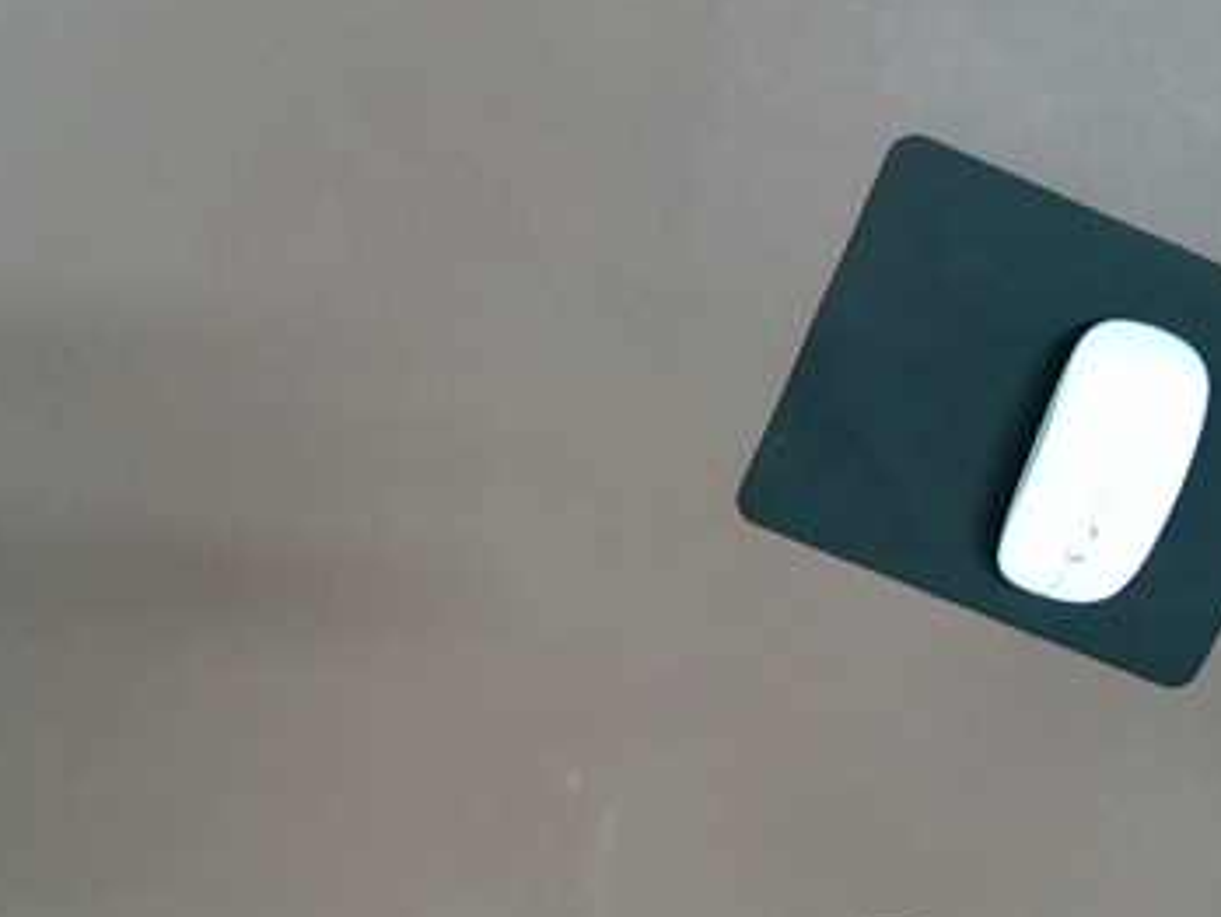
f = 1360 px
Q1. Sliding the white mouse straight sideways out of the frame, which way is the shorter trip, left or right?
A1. right

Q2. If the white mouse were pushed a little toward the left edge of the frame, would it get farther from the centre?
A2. no

